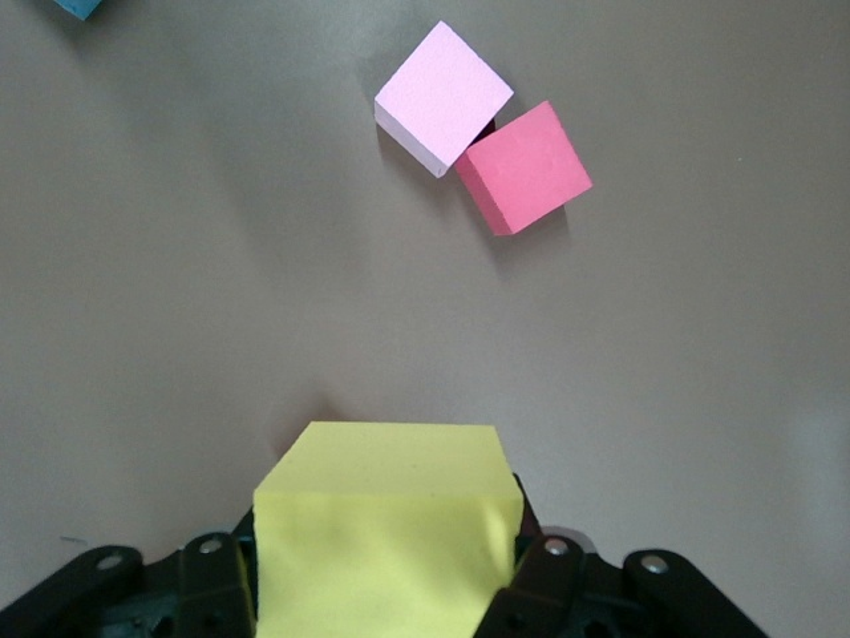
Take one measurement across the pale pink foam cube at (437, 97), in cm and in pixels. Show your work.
Real size ≈ 5.9 cm
Endpoints: (401, 65), (477, 132)
Size in pixels = √((477 − 401)² + (132 − 65)²) = 101 px
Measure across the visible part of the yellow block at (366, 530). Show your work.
Real size ≈ 6.0 cm
Endpoints: (255, 530), (518, 530)
Size in pixels = 518 − 255 = 263 px
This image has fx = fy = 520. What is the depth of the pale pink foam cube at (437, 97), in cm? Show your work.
Depth = focal length × real size / size in pixels = 520 × 5.9 / 101 = 30.4 cm
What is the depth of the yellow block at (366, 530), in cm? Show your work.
Depth = focal length × real size / size in pixels = 520 × 6.0 / 263 = 11.9 cm
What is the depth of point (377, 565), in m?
0.114
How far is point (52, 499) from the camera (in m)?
0.389
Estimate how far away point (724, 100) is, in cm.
37.6
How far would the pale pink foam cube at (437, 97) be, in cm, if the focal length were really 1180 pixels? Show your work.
Depth = focal length × real size / size in pixels = 1180 × 5.9 / 101 = 68.9 cm
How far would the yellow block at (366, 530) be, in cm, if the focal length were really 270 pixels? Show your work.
Depth = focal length × real size / size in pixels = 270 × 6.0 / 263 = 6.2 cm
